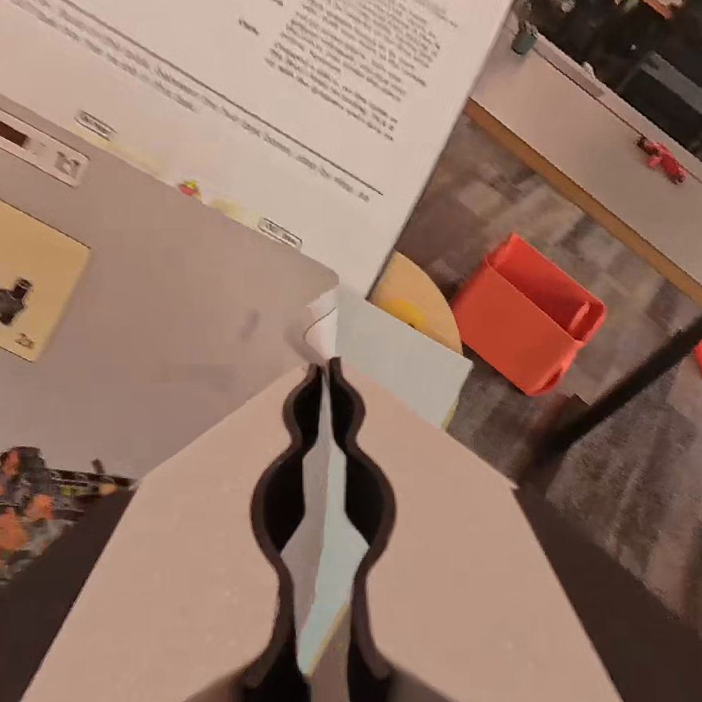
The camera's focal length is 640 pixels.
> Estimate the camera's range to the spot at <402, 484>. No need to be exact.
About 10 cm
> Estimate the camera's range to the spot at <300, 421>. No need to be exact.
About 12 cm
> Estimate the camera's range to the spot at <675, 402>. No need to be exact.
About 256 cm
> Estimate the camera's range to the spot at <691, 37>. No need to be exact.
About 315 cm
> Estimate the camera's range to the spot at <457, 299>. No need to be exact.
About 212 cm
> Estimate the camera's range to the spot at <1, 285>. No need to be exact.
About 21 cm
